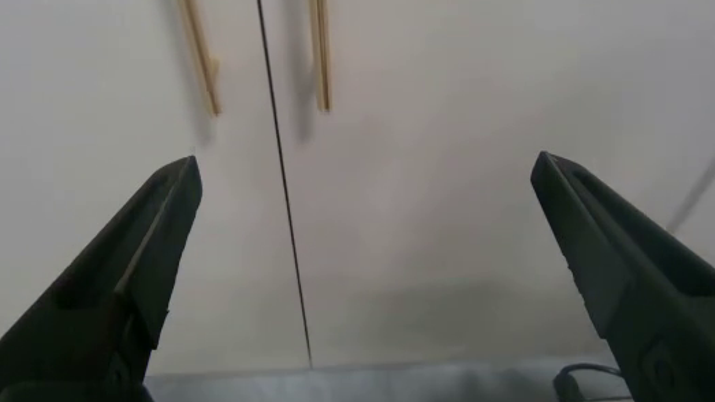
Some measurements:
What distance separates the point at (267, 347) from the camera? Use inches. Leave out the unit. 23.2
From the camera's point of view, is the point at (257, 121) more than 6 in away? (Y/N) Y
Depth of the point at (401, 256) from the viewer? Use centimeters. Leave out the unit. 47.7
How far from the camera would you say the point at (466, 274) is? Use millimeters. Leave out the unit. 515
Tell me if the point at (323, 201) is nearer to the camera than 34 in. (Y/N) Y
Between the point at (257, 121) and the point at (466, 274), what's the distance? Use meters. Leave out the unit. 0.307
